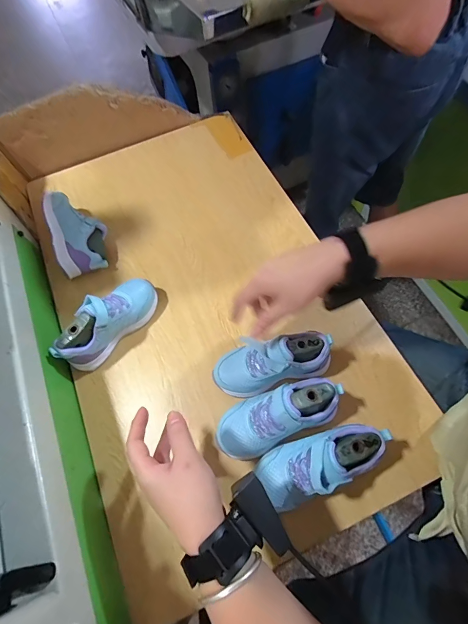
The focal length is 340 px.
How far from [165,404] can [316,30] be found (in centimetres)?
104.8

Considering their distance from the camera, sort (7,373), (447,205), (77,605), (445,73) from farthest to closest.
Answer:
1. (445,73)
2. (7,373)
3. (447,205)
4. (77,605)

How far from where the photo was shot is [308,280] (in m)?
0.383

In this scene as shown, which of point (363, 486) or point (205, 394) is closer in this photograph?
point (363, 486)

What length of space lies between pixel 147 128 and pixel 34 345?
1.710ft

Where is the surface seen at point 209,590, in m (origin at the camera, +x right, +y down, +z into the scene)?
(-0.020, 0.227, 0.276)

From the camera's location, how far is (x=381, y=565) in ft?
1.345

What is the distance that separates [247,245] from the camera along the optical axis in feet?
2.046

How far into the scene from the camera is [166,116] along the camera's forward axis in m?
0.728

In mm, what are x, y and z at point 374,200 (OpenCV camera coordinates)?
(432, -345, 1045)

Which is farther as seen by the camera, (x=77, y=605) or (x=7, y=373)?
(x=7, y=373)

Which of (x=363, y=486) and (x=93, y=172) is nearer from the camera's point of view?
(x=363, y=486)

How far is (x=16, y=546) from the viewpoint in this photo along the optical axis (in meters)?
0.326

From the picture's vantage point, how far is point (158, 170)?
71.3 cm

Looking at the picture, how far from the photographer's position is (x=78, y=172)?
0.725 m

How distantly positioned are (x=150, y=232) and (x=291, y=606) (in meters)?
0.582

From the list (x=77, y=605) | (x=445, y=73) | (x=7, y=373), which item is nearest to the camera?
(x=77, y=605)

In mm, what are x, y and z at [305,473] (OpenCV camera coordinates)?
(84, 190, 398)

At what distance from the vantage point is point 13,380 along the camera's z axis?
400mm

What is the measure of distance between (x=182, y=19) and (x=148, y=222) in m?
0.458

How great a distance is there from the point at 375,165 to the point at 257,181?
30.7 cm

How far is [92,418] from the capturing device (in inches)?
19.77

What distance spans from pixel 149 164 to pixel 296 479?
0.655m
